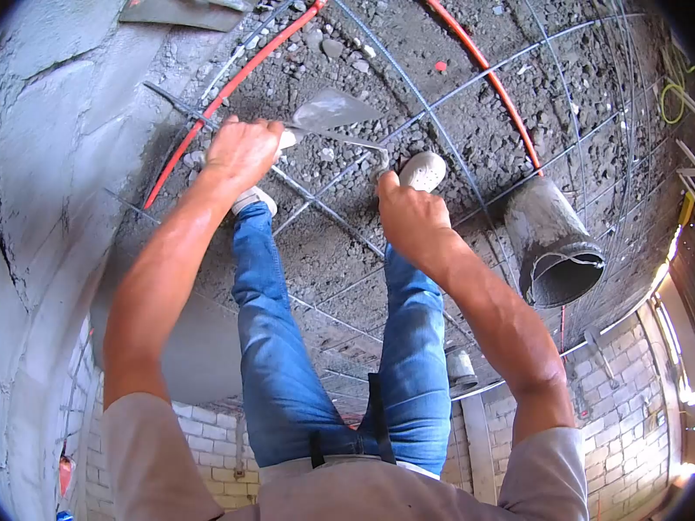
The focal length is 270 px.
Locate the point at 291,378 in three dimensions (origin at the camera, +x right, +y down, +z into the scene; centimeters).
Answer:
(-10.6, 22.9, 47.3)

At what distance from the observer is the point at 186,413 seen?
2602 mm

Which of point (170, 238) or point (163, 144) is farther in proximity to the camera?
point (163, 144)

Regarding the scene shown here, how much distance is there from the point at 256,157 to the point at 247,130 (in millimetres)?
39

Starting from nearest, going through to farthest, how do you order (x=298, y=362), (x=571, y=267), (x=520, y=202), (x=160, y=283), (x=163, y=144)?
(x=160, y=283), (x=298, y=362), (x=163, y=144), (x=520, y=202), (x=571, y=267)

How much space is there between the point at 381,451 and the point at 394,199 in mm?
412

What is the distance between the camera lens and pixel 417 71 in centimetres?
52.8

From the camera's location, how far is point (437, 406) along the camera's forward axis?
1.428 feet

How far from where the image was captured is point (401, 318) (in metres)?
0.55

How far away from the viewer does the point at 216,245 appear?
0.85 metres

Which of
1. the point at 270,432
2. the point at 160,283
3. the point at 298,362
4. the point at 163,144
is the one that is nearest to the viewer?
the point at 160,283

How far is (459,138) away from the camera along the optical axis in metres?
0.67

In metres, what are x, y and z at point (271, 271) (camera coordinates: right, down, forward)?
(-0.186, 0.027, 0.642)

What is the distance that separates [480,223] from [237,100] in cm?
93.7

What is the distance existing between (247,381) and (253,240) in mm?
364

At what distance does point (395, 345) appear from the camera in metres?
0.52

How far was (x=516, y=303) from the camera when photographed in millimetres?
252

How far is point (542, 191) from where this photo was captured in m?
0.68

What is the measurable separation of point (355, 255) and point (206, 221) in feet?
2.56

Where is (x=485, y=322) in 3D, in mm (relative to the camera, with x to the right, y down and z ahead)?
(154, 68, 264)

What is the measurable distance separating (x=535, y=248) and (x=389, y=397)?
56.5cm

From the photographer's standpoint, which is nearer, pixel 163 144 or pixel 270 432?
pixel 270 432
